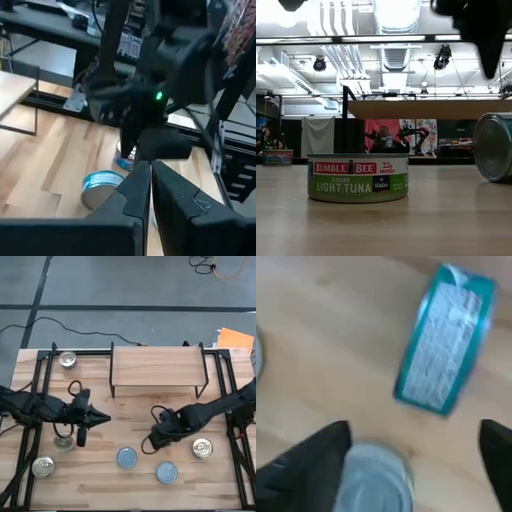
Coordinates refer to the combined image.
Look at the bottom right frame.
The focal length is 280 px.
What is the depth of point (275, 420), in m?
0.248
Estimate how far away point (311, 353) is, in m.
0.224
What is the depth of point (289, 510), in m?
0.058
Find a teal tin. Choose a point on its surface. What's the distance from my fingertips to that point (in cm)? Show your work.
Where the fingertips would meet: pixel (419, 436), depth ≈ 10.9 cm
Teal tin: pixel (445, 339), depth ≈ 12.5 cm
Ahead = object depth - fingertip depth = 12.5 - 10.9 = 1.6 cm
Right of the fingertips ≈ 1.3 cm
Down from the fingertips ≈ -4.0 cm
Distance = √(ahead² + right² + down²) = √(1.6² + 1.3² + (-4.0)²) = 4.5 cm
